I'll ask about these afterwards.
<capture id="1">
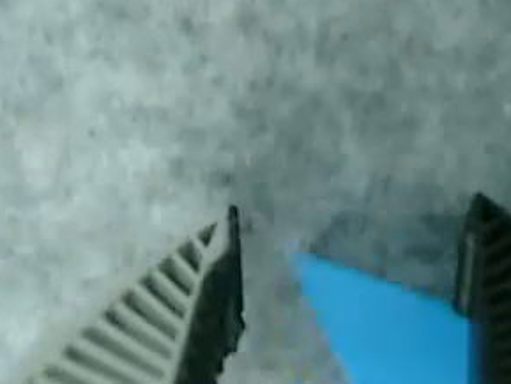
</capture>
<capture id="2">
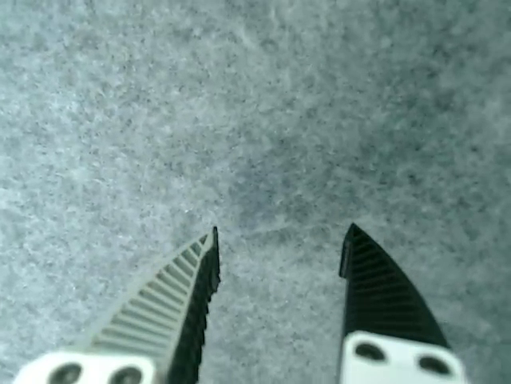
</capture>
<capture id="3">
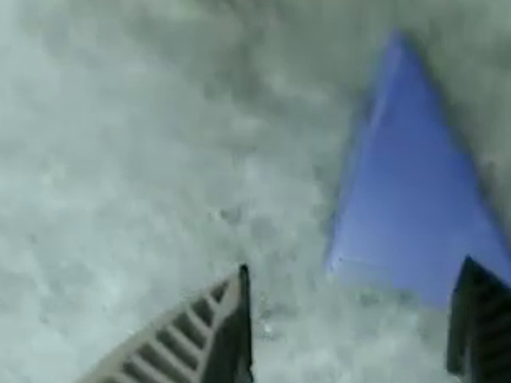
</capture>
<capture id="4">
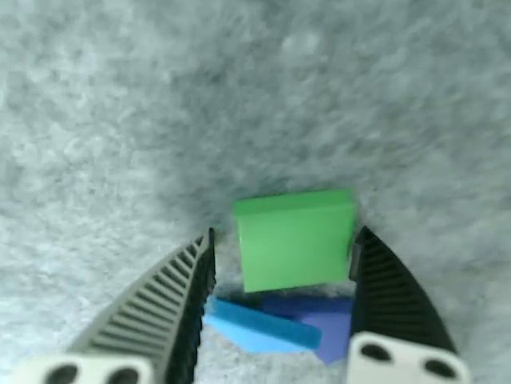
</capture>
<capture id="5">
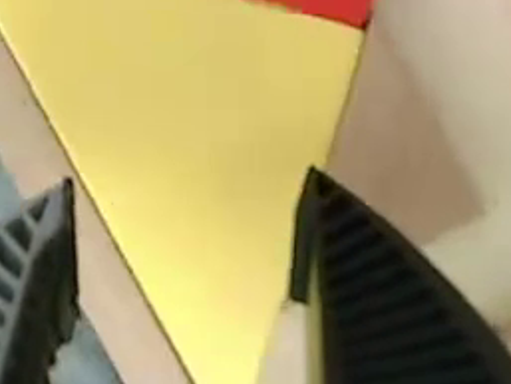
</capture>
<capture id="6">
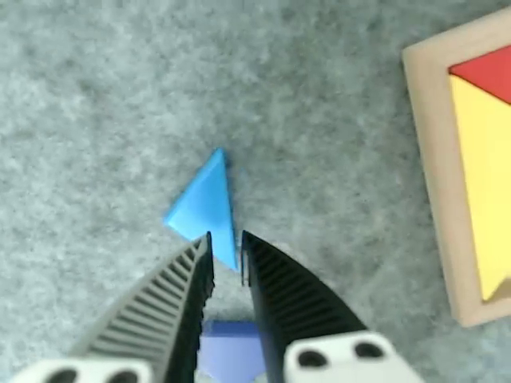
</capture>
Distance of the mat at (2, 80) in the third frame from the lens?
160 mm.

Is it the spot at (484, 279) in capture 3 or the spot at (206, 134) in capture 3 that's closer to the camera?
The spot at (484, 279) in capture 3.

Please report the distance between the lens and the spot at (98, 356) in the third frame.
176 mm.

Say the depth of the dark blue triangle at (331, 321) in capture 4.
141 mm.

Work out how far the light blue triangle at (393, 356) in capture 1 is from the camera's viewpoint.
113 mm.

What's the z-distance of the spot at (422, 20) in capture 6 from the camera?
118 mm.

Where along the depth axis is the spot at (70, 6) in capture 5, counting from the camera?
142 mm.

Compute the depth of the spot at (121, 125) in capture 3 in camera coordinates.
159 mm.

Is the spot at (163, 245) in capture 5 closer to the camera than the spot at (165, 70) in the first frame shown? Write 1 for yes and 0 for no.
0

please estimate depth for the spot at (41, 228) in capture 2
146 mm.

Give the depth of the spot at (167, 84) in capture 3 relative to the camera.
155 mm.

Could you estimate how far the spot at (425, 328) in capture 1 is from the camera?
111 mm.

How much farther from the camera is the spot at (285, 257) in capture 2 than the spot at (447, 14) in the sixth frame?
29 mm.

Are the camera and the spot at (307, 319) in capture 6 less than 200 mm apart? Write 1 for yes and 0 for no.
1

